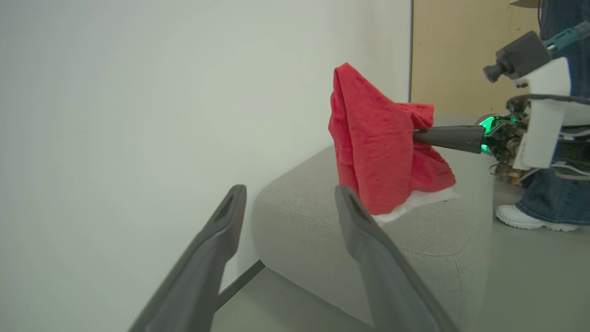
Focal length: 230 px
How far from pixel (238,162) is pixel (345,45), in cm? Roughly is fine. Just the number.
71
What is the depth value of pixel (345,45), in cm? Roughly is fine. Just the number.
97
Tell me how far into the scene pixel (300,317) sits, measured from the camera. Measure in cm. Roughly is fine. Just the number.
61
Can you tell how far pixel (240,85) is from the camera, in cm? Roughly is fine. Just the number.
61
